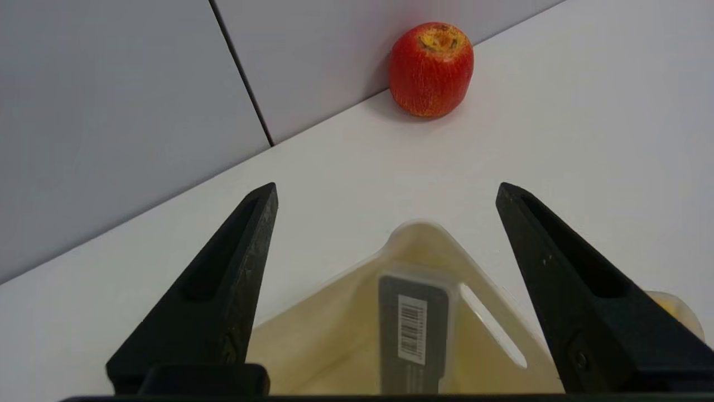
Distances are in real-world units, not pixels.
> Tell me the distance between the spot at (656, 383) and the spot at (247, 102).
30.6 centimetres
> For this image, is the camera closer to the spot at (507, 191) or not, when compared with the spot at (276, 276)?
Yes
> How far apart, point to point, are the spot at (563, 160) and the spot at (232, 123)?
29.3 centimetres
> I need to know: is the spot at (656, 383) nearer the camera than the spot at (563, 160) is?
Yes
